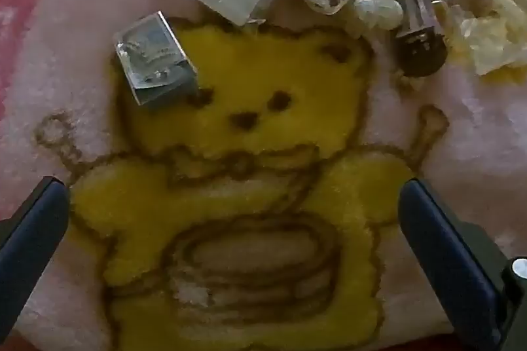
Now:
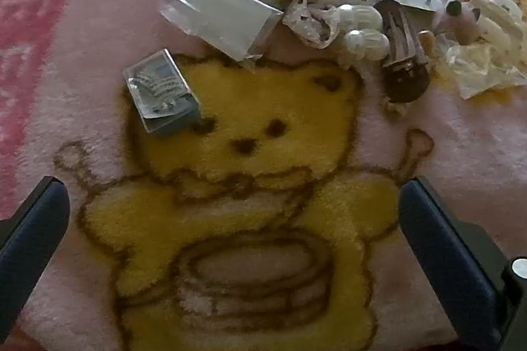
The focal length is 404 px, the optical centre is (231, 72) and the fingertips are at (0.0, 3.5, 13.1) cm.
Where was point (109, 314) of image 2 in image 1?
[97, 305]
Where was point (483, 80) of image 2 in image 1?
[498, 56]
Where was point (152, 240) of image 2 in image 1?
[144, 224]
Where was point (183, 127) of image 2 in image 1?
[178, 99]
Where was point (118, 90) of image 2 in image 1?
[106, 57]
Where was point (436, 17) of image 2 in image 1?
out of view
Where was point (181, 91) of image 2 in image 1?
[176, 59]
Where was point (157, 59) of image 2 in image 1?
[150, 23]
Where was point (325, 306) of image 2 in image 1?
[330, 297]
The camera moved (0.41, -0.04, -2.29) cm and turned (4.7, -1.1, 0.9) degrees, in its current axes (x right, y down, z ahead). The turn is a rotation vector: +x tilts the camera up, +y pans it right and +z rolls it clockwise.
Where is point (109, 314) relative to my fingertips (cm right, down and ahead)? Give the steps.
Match in image 1: (97, 305)
Lens distortion: too large to triangulate
Estimated depth ≈ 17.6 cm
Right of the camera ≈ -6.3 cm
Down from the camera ≈ 12.6 cm
Offset = (right, down, depth) − fingertips = (-6.3, 12.6, 17.6) − (0.0, 3.5, 13.1) = (-6.3, 9.1, 4.5) cm
Would closing now pinch that exact spot? no
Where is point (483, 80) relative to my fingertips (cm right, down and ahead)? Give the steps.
Match in image 1: (498, 56)
Lens distortion: too large to triangulate
Estimated depth ≈ 25.0 cm
Right of the camera ≈ 18.2 cm
Down from the camera ≈ 0.6 cm
Offset = (right, down, depth) − fingertips = (18.2, 0.6, 25.0) − (0.0, 3.5, 13.1) = (18.2, -2.9, 11.9) cm
Would closing now pinch that exact spot? no
